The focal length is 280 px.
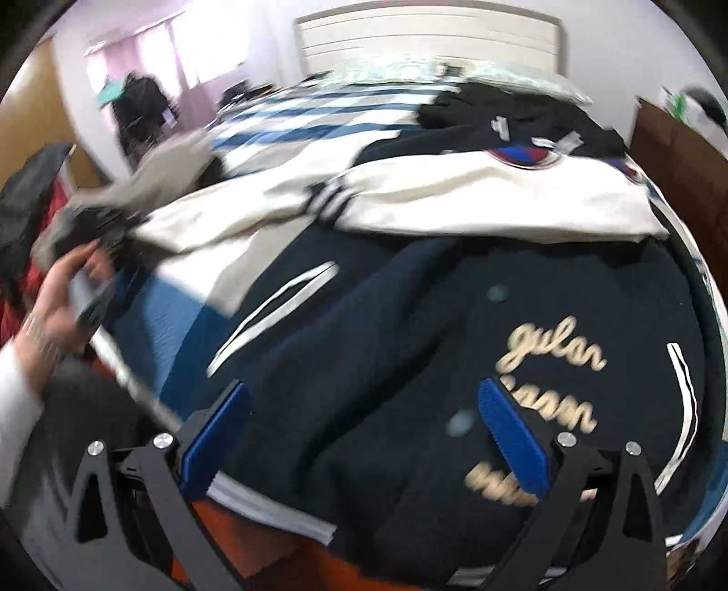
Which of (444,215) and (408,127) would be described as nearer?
(444,215)

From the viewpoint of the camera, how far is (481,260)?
22.5 cm

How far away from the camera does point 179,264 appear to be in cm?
30.9

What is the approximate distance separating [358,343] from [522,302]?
12.7 cm

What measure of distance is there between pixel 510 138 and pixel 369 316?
45.1cm

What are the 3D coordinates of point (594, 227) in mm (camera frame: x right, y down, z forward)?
(218, -73, 192)

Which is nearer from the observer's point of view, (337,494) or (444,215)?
(337,494)

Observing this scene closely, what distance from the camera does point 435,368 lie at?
0.585ft

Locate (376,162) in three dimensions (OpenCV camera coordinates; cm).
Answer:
(1.5, -17.7, 31.9)

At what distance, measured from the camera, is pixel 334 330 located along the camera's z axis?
7.77 inches

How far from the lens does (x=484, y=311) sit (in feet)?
0.644

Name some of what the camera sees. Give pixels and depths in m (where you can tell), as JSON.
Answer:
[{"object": "navy varsity jacket", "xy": [409, 328], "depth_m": 0.191}, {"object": "cream headboard", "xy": [427, 41]}, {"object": "blue striped bedding", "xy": [318, 118], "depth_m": 0.747}]

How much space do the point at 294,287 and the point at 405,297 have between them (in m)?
0.100

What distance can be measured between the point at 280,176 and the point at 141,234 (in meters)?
0.235

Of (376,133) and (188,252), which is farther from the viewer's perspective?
(376,133)

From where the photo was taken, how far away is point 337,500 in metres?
0.146

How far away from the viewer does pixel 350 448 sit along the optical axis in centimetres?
15.7

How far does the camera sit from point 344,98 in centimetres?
98.1
